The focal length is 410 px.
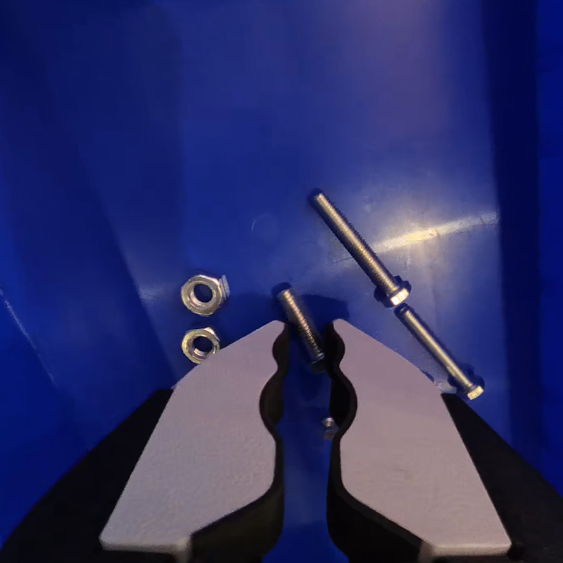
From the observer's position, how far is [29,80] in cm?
13.2

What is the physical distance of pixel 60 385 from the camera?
153 mm

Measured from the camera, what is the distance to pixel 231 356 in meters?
0.106

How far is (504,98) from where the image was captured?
0.131 m

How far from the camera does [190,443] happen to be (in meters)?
0.078

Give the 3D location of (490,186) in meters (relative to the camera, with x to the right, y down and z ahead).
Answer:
(0.070, -0.029, 0.137)

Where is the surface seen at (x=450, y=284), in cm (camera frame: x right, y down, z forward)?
(6.1, 0.3, 14.3)

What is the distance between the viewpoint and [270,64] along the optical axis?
0.429 feet

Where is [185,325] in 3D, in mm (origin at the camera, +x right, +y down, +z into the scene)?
(-33, 18, 148)

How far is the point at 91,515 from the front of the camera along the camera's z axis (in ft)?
0.208

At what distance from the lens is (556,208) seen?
129 millimetres

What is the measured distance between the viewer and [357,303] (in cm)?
14.5

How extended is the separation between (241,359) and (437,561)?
0.065 meters
